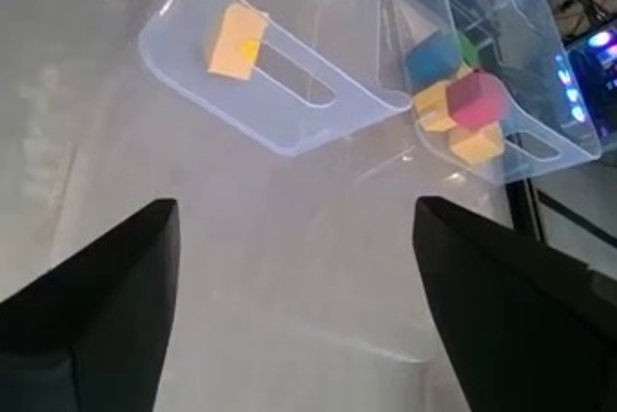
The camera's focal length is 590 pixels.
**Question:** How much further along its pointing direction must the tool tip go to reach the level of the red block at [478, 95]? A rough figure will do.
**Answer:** 313 millimetres

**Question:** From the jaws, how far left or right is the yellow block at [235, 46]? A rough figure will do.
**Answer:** left: 12 millimetres

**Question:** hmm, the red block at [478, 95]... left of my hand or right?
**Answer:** right

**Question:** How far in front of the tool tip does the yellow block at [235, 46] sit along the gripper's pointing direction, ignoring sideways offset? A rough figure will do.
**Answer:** 196 millimetres

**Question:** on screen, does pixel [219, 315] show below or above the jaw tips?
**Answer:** below

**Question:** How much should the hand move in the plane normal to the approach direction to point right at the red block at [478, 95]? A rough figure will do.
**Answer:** right: 163 millimetres, then down: 66 millimetres

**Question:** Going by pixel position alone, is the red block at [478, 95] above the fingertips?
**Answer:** yes

